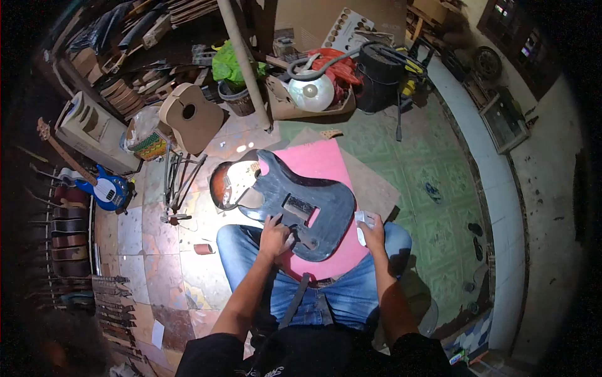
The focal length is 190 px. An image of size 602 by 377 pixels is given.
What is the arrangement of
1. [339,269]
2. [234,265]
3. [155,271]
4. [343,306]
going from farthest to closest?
[155,271] > [339,269] > [234,265] > [343,306]

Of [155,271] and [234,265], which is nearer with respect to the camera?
[234,265]

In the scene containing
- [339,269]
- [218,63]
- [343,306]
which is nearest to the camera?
[343,306]

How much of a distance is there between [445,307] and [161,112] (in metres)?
2.24

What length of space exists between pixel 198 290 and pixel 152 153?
1069 millimetres

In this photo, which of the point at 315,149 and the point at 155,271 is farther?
the point at 155,271

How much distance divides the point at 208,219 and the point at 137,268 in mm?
788

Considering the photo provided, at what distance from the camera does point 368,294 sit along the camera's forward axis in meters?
0.49

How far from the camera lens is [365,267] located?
1.873ft

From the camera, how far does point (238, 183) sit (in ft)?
3.71

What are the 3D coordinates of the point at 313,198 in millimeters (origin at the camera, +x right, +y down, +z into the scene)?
(69, 5, 683)

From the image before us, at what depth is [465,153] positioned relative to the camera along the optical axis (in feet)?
3.63

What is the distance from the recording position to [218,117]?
1.23 metres

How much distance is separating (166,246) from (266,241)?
97.2 centimetres

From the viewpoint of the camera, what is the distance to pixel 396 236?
1.975 ft

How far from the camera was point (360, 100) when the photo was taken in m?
1.22

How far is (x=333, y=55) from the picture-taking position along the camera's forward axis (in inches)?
41.28

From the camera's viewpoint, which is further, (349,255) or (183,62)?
(183,62)

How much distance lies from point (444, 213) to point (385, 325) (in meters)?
1.05

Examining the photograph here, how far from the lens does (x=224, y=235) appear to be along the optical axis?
600 mm

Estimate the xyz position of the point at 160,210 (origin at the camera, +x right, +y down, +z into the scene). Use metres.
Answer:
(-0.977, 0.098, 1.158)

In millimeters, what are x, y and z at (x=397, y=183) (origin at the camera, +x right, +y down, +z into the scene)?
(677, -85, 1127)

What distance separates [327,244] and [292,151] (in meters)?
0.40
